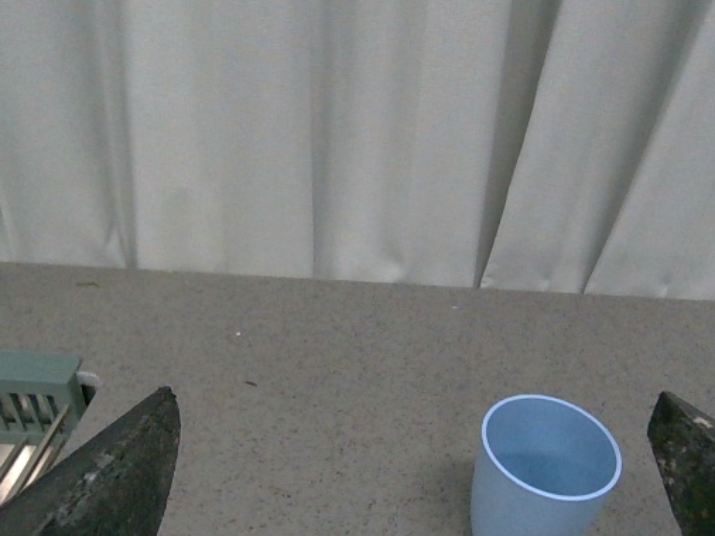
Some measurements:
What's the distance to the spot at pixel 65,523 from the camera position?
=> 0.066 meters
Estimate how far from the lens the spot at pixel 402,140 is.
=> 0.584 meters
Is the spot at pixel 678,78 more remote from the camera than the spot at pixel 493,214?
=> no
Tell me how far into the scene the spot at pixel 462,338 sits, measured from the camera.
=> 0.577 meters
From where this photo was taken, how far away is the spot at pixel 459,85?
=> 0.549 meters
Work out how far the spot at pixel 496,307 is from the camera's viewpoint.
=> 0.631 meters
